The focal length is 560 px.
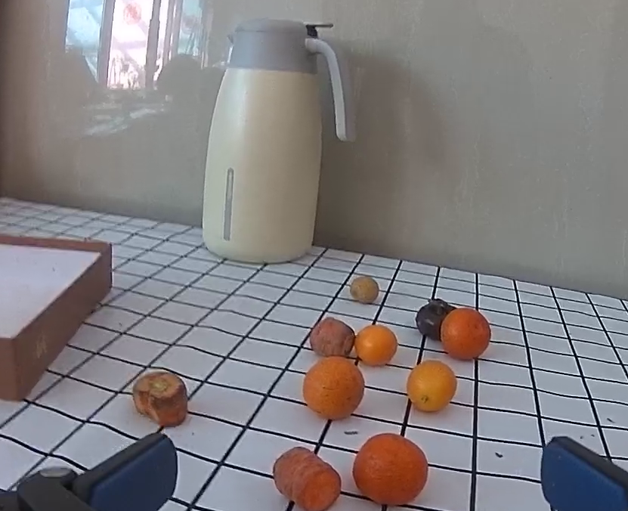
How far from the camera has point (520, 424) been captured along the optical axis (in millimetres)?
368

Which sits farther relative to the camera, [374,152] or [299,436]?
[374,152]

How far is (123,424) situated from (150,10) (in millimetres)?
648

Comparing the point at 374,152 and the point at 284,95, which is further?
the point at 374,152

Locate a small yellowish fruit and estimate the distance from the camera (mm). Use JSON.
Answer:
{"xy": [363, 287], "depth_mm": 556}

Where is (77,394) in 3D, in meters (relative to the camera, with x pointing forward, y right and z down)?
(0.358, -0.165, 0.092)

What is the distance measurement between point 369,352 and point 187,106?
1.669 feet

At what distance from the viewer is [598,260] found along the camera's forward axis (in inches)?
26.45

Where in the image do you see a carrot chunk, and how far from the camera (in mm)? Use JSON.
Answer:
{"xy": [306, 478], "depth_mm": 268}

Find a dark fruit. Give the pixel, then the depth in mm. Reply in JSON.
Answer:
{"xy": [433, 319], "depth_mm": 487}

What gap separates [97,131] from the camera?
831mm

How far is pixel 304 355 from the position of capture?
0.446 meters

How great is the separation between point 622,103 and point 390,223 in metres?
0.345

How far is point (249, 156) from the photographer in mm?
617

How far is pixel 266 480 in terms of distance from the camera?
296 mm

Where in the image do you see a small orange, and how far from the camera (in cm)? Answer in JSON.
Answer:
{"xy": [376, 345], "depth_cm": 42.9}

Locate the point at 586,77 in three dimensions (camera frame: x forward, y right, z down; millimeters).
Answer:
(626, 334, -231)

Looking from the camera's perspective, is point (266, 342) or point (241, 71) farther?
point (241, 71)

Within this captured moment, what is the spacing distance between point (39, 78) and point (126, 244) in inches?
15.88

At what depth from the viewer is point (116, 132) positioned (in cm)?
82.2

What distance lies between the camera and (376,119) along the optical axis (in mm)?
714
